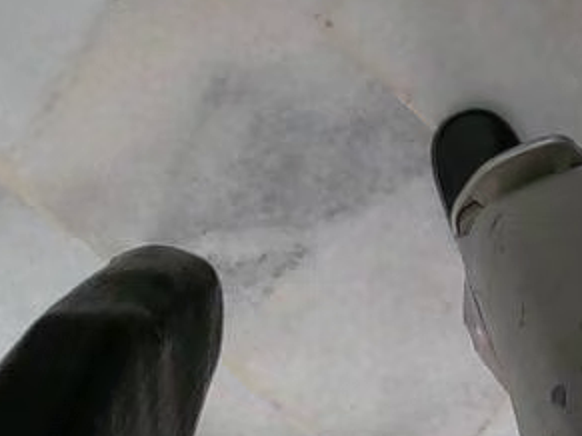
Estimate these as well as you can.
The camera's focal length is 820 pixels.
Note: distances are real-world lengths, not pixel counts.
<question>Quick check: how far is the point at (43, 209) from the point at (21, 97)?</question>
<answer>0.084m</answer>
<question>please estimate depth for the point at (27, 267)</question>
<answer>0.663m</answer>
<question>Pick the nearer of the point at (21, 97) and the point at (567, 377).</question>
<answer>the point at (567, 377)</answer>
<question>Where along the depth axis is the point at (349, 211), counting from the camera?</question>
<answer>0.611m</answer>
